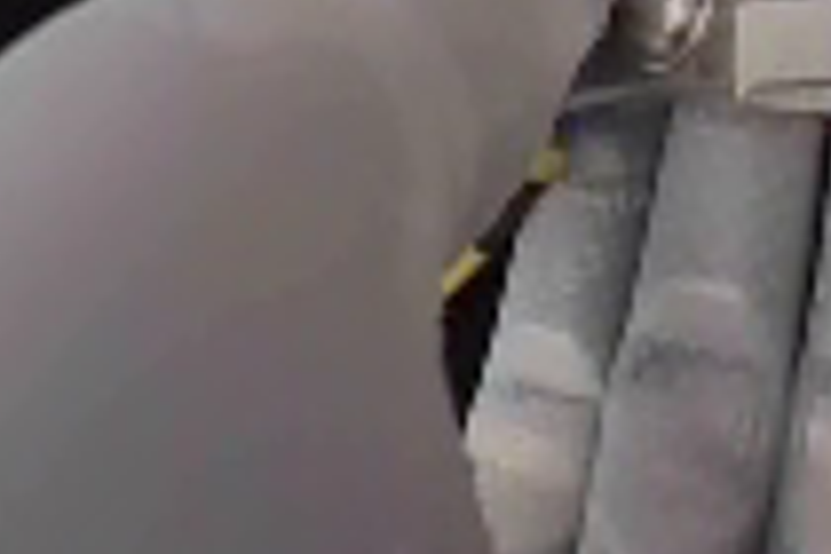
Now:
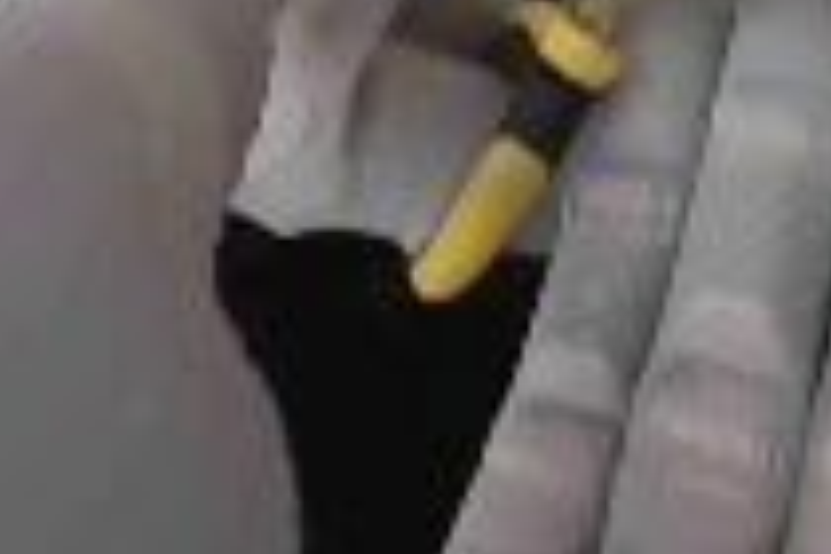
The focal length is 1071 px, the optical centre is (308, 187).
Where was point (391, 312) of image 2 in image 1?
hidden
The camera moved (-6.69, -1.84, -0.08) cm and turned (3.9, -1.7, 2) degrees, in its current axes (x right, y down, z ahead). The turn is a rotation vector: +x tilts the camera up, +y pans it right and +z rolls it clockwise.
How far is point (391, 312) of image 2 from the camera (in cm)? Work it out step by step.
Match in image 1: hidden, so can't triangulate
Depth by eye: about 68.2 cm
